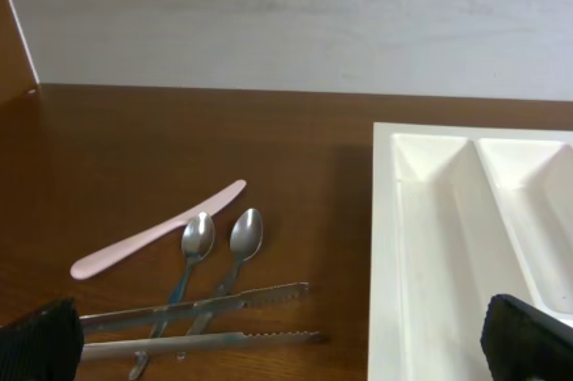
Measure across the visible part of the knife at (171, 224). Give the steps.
Actual span ≈ 16.4 cm
Endpoints: (71, 275), (240, 190)
Apparent span = √((240 - 71)² + (275 - 190)²) = 189 px
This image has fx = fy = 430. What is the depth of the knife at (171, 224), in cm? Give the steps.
Depth = focal length · actual span / apparent span = 430 · 16.4 / 189 = 37.3 cm
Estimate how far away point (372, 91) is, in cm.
60.2
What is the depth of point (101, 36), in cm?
63.5
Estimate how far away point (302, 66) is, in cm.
60.1
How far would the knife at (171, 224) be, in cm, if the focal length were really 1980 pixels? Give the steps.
Depth = focal length · actual span / apparent span = 1980 · 16.4 / 189 = 171.8 cm
